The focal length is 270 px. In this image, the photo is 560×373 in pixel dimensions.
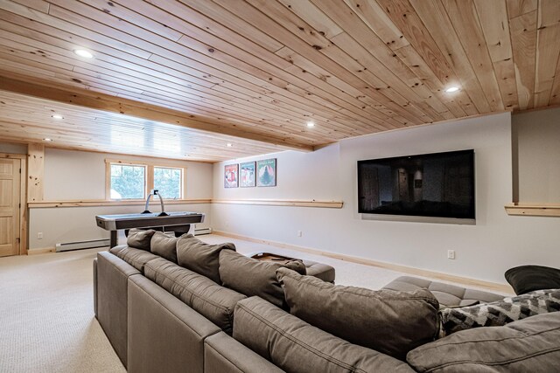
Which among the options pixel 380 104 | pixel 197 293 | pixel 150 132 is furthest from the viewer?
pixel 150 132

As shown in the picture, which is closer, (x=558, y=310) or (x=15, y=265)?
(x=558, y=310)

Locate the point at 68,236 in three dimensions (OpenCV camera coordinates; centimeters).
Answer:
(-435, 103, 549)

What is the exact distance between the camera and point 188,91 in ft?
8.53

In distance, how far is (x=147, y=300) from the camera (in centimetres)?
144

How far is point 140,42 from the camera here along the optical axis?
176 centimetres

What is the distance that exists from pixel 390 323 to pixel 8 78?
331 centimetres

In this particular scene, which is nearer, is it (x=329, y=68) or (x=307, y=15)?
(x=307, y=15)

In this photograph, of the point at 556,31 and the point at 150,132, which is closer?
the point at 556,31

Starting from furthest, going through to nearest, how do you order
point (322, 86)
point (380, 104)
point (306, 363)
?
point (380, 104) → point (322, 86) → point (306, 363)

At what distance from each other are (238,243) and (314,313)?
5.51 meters

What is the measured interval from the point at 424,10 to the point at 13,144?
22.3 ft

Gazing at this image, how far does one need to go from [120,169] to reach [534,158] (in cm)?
751

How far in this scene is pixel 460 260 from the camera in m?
3.54

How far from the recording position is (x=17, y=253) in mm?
5027

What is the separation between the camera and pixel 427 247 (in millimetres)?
3814

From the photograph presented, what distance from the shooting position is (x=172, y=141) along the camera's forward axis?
4.63 meters

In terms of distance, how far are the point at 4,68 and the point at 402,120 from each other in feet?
13.6

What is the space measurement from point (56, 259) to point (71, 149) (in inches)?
89.7

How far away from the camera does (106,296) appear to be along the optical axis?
2.21 metres

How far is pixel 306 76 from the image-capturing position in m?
2.26

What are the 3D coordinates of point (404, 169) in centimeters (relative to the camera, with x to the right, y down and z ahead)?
(187, -25, 400)

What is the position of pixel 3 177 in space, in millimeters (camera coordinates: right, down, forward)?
(-5070, -160, 4887)
